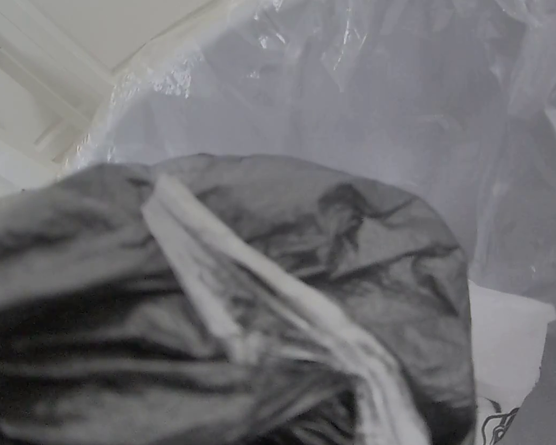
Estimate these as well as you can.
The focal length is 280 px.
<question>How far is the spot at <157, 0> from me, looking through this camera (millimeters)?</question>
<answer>321 millimeters</answer>
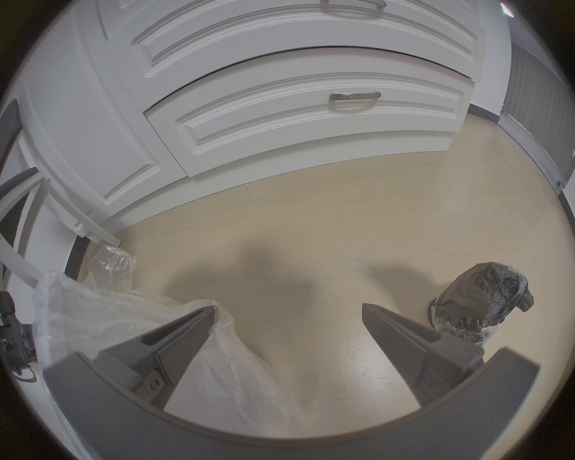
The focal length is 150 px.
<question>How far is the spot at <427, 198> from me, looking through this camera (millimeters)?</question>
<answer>274 millimeters</answer>
